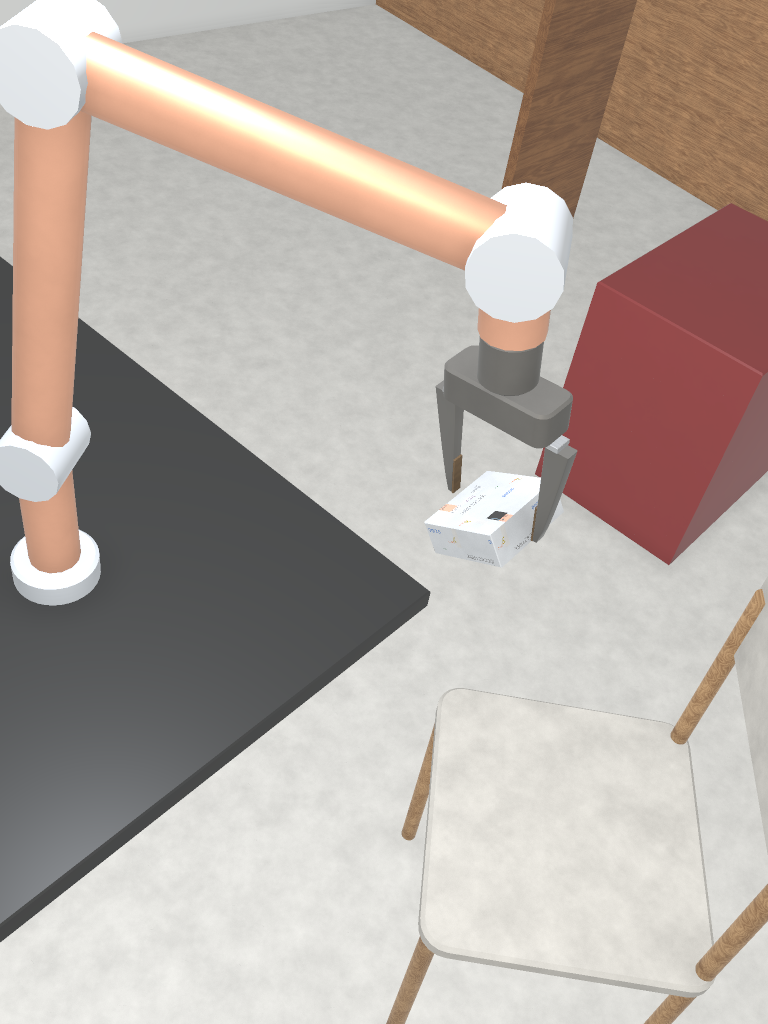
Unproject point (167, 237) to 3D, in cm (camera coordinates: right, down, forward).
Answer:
(-70.7, -89.6, 338.3)

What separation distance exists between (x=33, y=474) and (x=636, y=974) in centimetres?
104.0

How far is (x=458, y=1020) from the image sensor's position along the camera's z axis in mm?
1786

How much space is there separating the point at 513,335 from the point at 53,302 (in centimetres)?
39.2

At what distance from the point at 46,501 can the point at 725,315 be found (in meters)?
1.757

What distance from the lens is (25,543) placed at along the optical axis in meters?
1.158

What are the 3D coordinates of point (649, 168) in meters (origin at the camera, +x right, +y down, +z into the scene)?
(1.080, -1.397, 4.216)

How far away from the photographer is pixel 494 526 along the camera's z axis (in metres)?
0.920

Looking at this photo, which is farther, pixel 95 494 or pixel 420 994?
pixel 420 994

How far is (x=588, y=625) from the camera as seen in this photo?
96.67 inches

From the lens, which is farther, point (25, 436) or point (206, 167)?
point (206, 167)

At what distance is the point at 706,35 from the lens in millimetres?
3805

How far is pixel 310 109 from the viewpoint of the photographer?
418.3 centimetres

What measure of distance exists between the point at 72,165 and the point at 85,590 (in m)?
0.510

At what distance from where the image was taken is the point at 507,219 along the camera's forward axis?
0.741m

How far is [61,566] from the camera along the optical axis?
3.707ft

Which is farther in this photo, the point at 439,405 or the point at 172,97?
the point at 439,405
